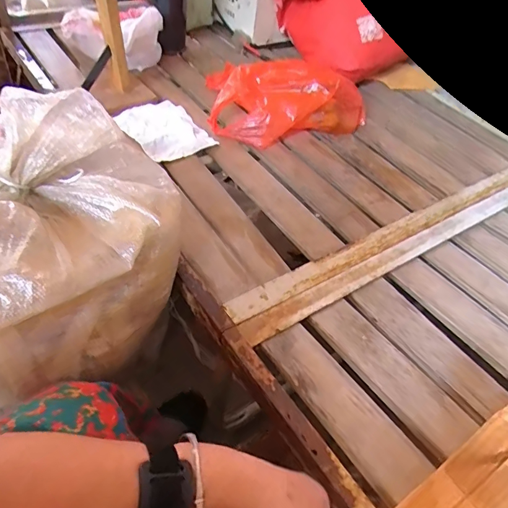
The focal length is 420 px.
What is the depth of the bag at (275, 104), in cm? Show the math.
Edge pixels: (208, 117), (364, 108)
Physical span ≈ 28.0 cm
Span in pixels = √((364 − 208)² + (117 − 108)²) = 156 px
Depth = focal length × physical span ÷ span in pixels = 420 × 28.0 ÷ 156 = 75.4 cm
